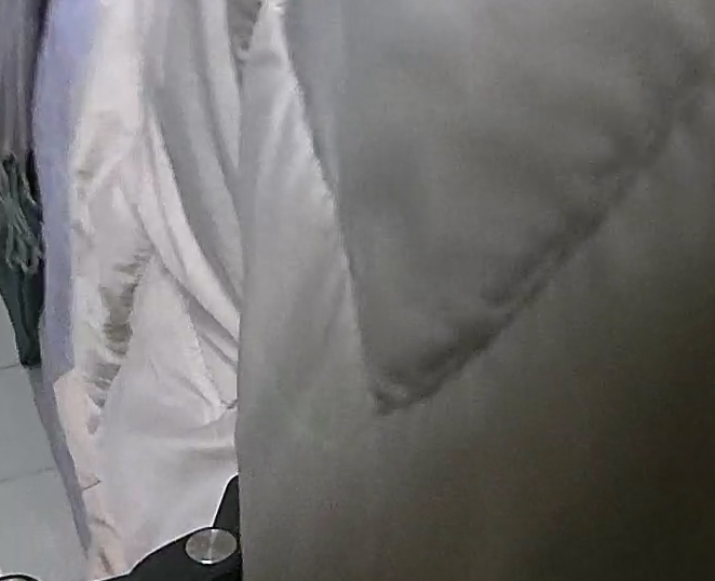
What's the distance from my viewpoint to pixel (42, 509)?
1.697 meters

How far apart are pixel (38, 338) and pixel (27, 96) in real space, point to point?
0.427 meters

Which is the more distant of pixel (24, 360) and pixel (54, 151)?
pixel (24, 360)

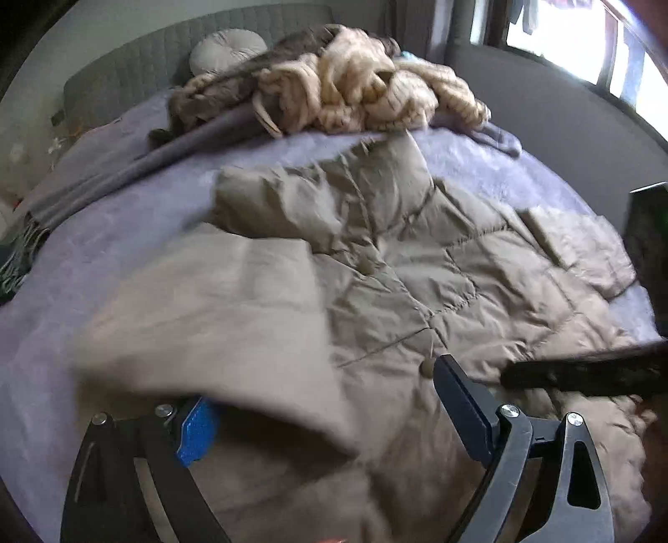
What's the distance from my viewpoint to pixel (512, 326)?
0.177 meters

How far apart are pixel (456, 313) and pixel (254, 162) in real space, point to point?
0.374 meters

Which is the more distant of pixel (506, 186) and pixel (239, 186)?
pixel (506, 186)

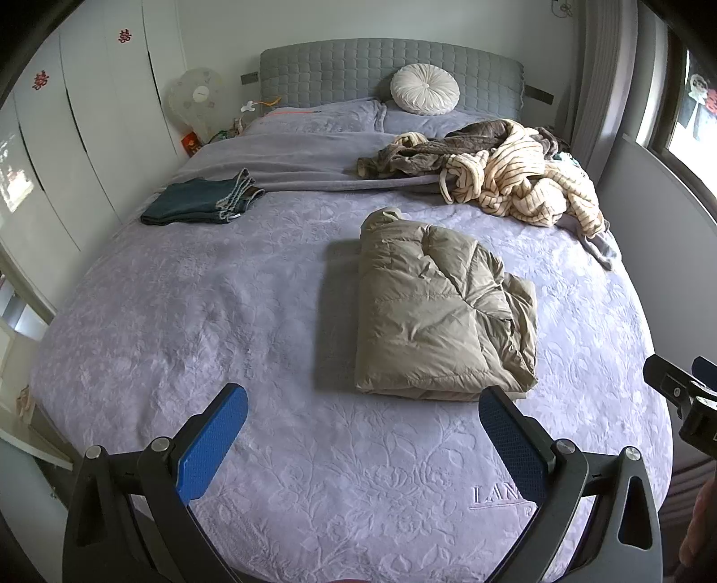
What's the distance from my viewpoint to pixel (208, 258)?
0.598 meters

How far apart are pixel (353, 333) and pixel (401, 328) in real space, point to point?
0.129 meters

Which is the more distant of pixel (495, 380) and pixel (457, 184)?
pixel (457, 184)

